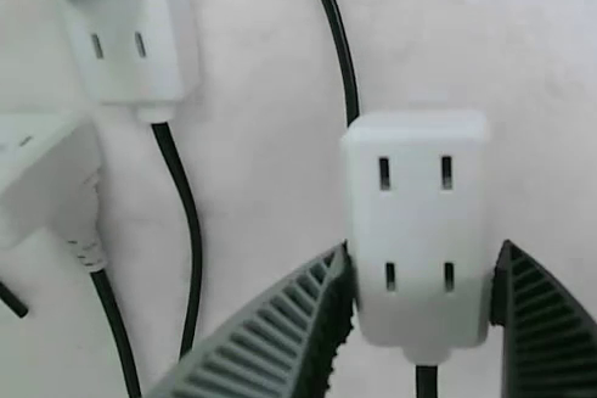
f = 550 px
<question>Does a 1.2 cm opening suffice to grasp the white outlet block at column 415, row 163 across its width? (yes/no)</question>
<answer>No</answer>
<question>Give me the depth of the white outlet block at column 415, row 163.</question>
<answer>It's 10.7 cm away.</answer>
